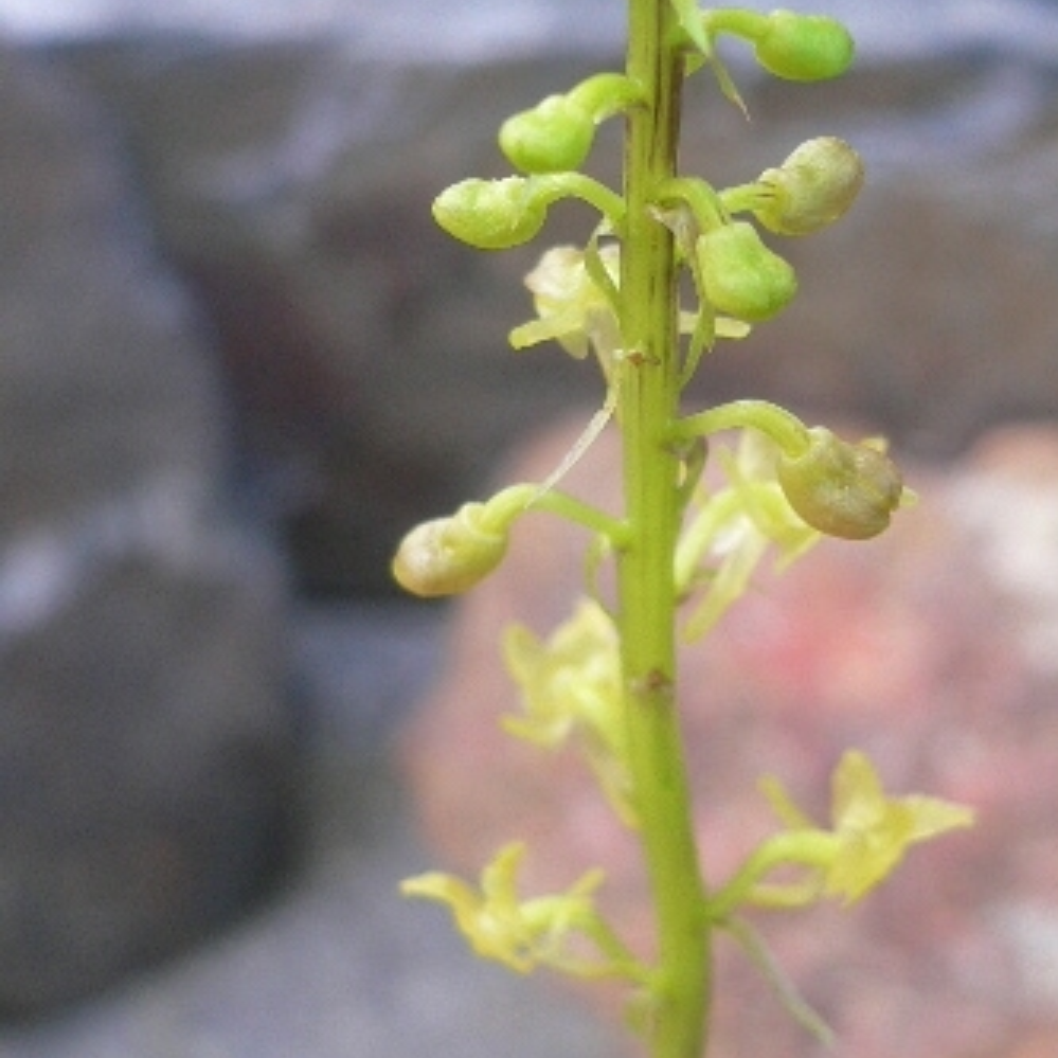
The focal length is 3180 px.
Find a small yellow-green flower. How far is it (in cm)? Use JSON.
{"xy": [573, 694], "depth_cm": 19.8}
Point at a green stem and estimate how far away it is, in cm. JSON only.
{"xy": [659, 783], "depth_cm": 18.8}
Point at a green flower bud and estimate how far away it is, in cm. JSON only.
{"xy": [843, 487], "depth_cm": 17.3}
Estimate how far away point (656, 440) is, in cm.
17.7
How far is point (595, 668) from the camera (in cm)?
20.0
